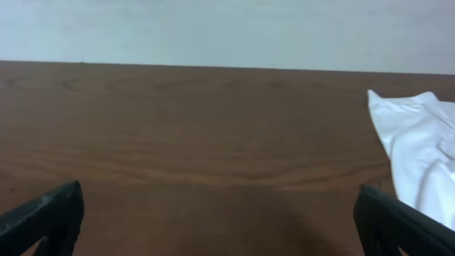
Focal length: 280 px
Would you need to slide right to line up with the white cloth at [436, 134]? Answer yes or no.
Yes.
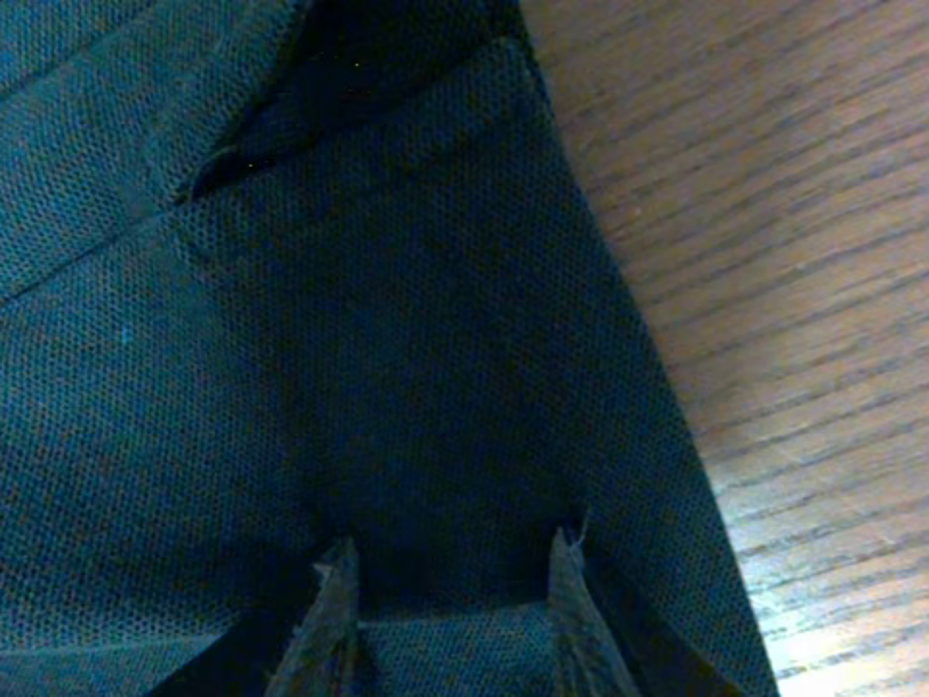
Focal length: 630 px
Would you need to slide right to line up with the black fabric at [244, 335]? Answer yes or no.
No.
